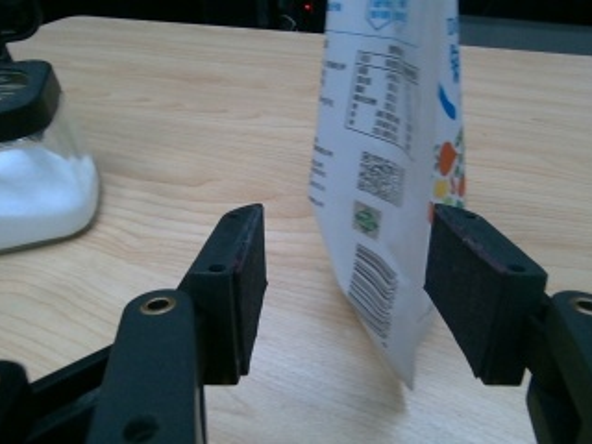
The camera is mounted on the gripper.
depth at pixel (45, 406) (cm) ... 6.5
depth gap pixel (239, 137) vs the black barcode seen at (376, 296) (cm) ... 16.9
pixel (380, 161) vs pixel (324, 234) nearer camera ... pixel (380, 161)
camera depth of pixel (89, 415) (cm) ... 6.4
pixel (61, 343) z distance from camera (cm) ... 18.6
measured depth of pixel (87, 209) (cm) ... 24.0
